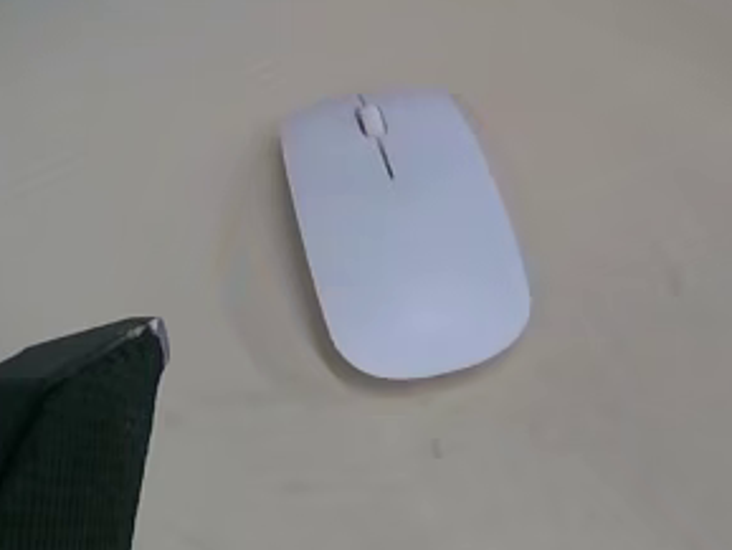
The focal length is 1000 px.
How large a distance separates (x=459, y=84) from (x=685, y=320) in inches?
4.80

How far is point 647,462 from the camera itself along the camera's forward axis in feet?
0.78

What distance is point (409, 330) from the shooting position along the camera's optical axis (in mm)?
262

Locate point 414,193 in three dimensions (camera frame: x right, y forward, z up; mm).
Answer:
(14, 289, 24)

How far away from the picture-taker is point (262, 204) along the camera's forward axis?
0.31 meters

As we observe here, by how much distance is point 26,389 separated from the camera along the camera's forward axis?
0.253 ft

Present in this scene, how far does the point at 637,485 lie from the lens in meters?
0.23

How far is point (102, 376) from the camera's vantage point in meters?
0.09

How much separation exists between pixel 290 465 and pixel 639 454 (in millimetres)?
85

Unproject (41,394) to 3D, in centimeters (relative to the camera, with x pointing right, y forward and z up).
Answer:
(-2.4, 7.6, -0.9)

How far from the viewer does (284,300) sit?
0.28 m

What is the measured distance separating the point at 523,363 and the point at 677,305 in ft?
0.15

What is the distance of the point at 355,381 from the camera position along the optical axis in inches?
10.28

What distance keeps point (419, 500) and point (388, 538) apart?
1.2 centimetres

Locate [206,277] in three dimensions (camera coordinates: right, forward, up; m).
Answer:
(-0.046, 0.290, -0.001)

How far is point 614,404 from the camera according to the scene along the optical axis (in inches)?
9.82

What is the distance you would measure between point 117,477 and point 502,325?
0.18 metres

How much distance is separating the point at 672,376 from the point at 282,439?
0.10 m
